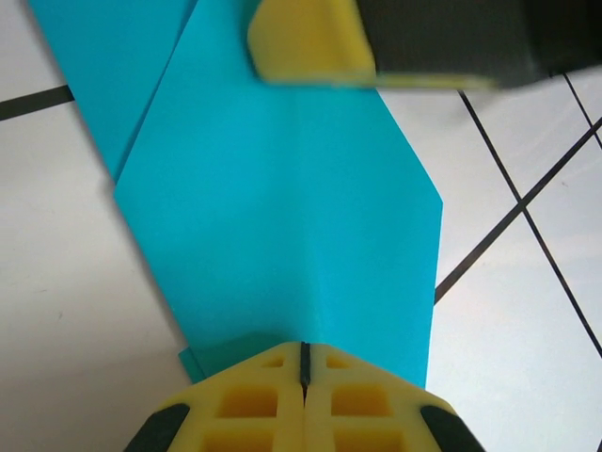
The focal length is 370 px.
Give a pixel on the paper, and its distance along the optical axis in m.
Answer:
(282, 208), 0.100 m

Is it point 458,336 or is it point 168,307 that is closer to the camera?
point 168,307

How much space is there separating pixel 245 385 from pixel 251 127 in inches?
2.52

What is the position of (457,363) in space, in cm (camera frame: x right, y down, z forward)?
(5.3, 4.6, 12.5)

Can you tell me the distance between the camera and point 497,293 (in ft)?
0.464

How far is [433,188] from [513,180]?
55 mm

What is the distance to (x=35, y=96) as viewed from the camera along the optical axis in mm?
82

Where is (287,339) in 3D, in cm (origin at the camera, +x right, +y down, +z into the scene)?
(-0.3, 2.8, 9.4)

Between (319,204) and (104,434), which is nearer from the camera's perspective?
(104,434)

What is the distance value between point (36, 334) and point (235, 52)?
8.4cm

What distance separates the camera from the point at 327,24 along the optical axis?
0.081 metres

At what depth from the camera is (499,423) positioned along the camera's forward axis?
128mm

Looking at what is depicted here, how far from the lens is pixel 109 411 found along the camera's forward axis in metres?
0.076

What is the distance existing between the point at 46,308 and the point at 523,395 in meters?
0.155

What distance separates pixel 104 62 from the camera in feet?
0.286

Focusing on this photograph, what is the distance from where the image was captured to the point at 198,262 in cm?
8.8

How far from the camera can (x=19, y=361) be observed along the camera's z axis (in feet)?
0.234

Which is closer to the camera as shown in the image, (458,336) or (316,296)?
(316,296)
